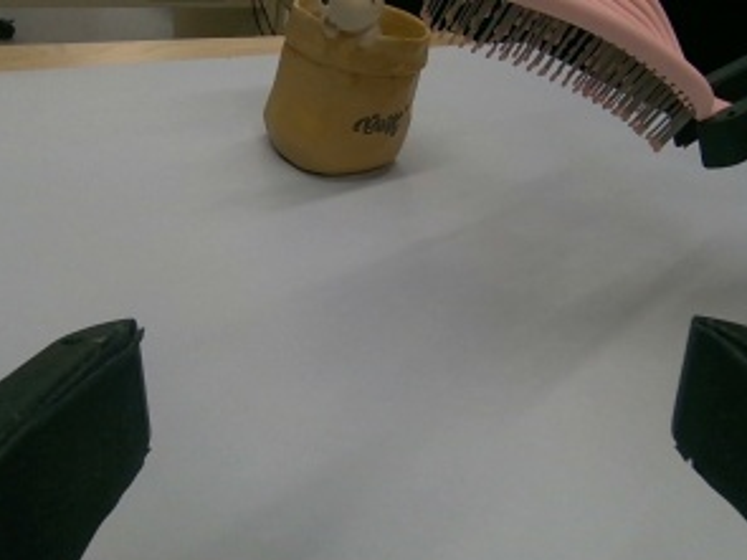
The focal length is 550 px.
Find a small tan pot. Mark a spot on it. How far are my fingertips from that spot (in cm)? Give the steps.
Where the fingertips would meet: at (402, 335), depth ≈ 11.2 cm
Small tan pot: at (343, 95), depth ≈ 27.9 cm
Forward = object depth - fingertip depth = 27.9 - 11.2 = 16.7 cm
Right of the fingertips ≈ -1.4 cm
Down from the fingertips ≈ -11.3 cm
Straight-line distance = √(forward² + right² + down²) = √(16.7² + (-1.4)² + (-11.3)²) = 20.2 cm
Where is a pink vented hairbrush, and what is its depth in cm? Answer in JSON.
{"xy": [598, 44], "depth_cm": 19.1}
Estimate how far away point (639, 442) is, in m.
0.209
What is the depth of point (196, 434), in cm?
17.1
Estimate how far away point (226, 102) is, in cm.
35.7
